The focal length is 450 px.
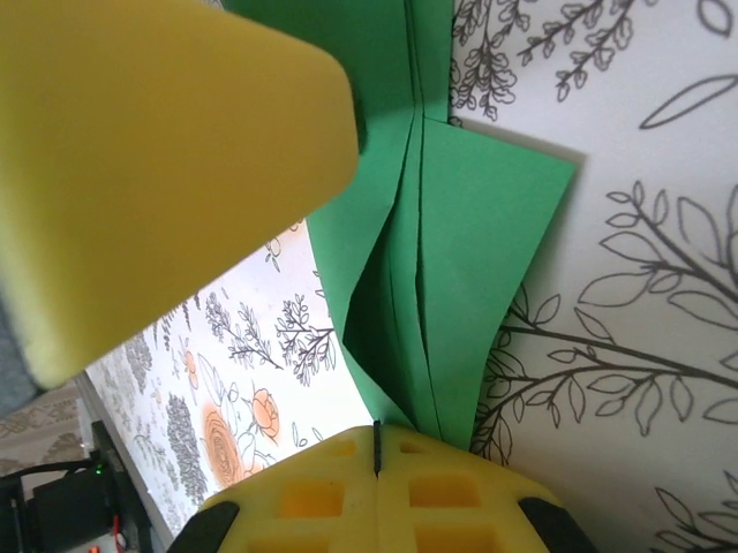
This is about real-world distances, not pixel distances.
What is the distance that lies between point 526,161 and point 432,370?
1.50 inches

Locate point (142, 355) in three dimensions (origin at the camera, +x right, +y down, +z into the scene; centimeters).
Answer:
(-14.5, 5.0, 28.1)

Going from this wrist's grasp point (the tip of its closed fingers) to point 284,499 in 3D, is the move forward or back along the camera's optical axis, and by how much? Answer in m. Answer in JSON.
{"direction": "back", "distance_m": 0.026}

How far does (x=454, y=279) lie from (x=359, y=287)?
0.079 ft

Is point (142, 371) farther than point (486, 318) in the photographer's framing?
Yes

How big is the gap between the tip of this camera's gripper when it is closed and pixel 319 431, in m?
0.033

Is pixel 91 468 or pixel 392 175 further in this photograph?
pixel 91 468

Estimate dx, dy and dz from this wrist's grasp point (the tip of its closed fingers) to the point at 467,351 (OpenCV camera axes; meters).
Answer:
(0.014, -0.023, -0.020)

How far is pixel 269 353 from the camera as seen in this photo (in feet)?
0.453

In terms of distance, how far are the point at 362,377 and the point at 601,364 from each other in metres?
0.048

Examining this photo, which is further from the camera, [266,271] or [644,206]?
[266,271]

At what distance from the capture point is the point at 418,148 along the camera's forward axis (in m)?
0.076

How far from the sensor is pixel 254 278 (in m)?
0.138

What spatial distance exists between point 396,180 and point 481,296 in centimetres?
2.6

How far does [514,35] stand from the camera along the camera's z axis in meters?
0.063

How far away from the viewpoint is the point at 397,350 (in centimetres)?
8.5

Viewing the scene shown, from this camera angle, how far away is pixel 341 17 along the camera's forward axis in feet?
0.261

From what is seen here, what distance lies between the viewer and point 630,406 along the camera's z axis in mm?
58

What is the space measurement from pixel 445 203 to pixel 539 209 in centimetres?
1.6

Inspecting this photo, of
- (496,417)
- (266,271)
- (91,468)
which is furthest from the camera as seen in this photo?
(91,468)

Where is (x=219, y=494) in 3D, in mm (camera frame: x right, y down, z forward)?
(-22, 32, 65)

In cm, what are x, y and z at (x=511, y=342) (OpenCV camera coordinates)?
(2.2, 1.0, 7.1)

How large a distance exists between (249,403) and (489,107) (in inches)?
5.04

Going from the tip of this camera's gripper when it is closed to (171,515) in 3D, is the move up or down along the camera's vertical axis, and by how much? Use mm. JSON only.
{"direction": "down", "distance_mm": 119}

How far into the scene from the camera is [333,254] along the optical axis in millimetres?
94

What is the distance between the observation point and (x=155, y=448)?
0.294 meters

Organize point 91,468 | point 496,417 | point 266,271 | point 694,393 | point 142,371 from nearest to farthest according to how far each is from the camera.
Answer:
1. point 694,393
2. point 496,417
3. point 266,271
4. point 142,371
5. point 91,468
